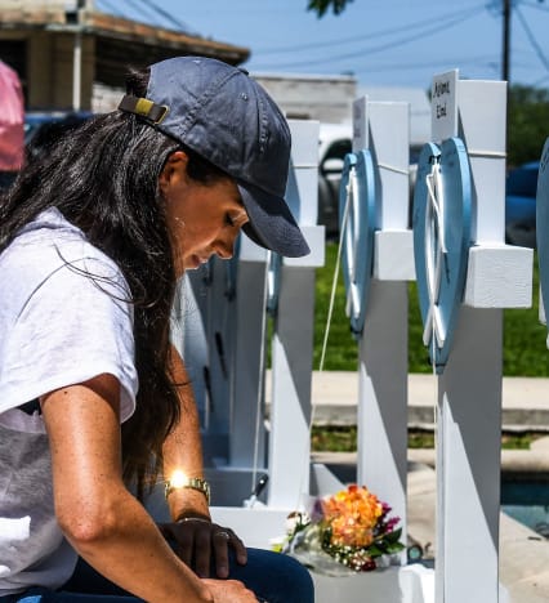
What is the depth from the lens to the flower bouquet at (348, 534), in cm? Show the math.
Opposite edges: (277, 545), (404, 545)
Real span across the line of sight ≈ 34.5 cm
Span in the image = 404 − 277 = 127 px
Focal length ≈ 1370 px
Distance from the camera = focal length × real span / span in the image = 1370 × 34.5 / 127 = 372.2 cm
